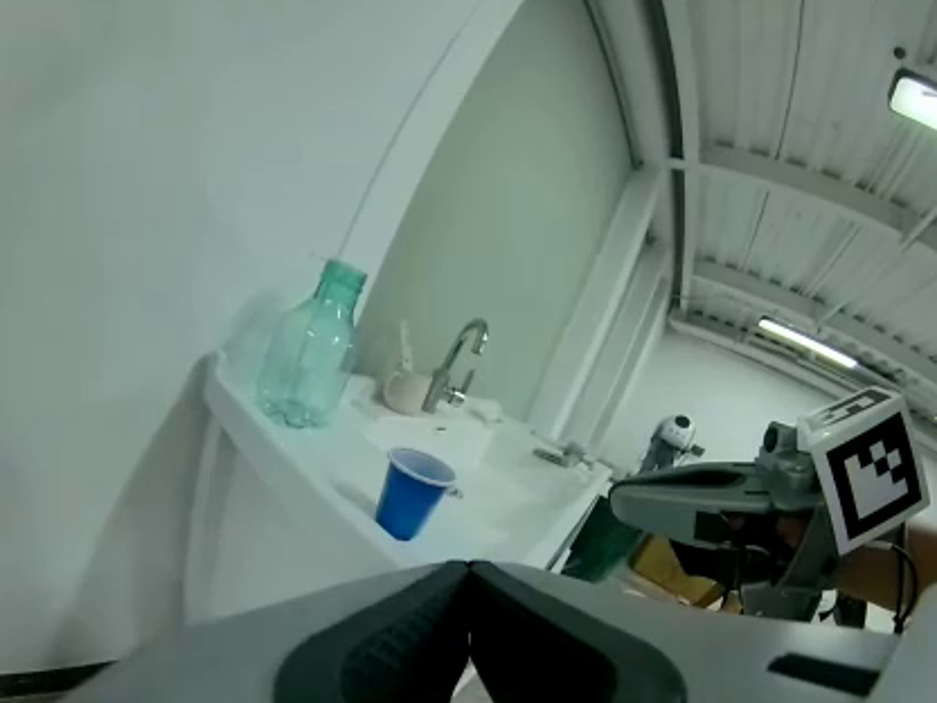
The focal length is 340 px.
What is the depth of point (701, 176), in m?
2.10
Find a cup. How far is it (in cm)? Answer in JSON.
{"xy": [411, 490], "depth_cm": 30.7}
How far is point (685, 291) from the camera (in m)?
3.74
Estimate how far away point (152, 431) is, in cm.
41.9
